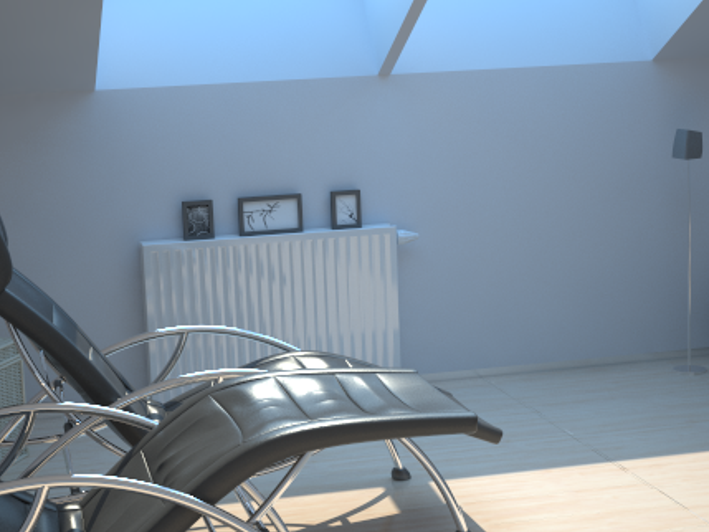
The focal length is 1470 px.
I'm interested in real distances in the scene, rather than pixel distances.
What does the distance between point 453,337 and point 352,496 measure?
6.12ft

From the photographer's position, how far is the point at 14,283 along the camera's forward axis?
4.95 metres

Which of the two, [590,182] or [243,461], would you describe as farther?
[590,182]

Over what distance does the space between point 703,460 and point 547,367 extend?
1632mm

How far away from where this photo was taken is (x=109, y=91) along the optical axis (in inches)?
260

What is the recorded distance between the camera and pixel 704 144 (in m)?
7.39

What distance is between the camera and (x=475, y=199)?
281 inches

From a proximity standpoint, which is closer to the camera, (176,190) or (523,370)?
(176,190)

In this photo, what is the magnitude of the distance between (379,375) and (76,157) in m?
2.71

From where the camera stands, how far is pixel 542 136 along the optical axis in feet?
23.5

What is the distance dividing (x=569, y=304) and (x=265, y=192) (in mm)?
1645

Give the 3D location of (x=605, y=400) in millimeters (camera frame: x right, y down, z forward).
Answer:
(1140, 613, 6736)

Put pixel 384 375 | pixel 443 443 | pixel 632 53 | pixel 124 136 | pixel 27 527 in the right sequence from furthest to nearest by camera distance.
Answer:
pixel 632 53 → pixel 124 136 → pixel 443 443 → pixel 384 375 → pixel 27 527

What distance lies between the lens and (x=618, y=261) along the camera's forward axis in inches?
290

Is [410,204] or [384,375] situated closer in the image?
[384,375]

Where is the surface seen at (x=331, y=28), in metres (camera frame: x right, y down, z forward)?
(-0.11, -1.13, 6.96)

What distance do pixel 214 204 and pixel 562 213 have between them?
5.68ft

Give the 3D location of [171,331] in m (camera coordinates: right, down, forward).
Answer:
(-0.67, 0.24, 5.35)

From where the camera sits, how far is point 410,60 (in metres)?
6.98

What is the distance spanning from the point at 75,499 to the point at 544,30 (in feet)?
12.1

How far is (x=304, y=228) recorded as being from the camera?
6935 millimetres

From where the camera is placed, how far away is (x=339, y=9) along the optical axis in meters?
7.02

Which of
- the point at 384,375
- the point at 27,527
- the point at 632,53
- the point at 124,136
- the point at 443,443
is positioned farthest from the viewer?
the point at 632,53
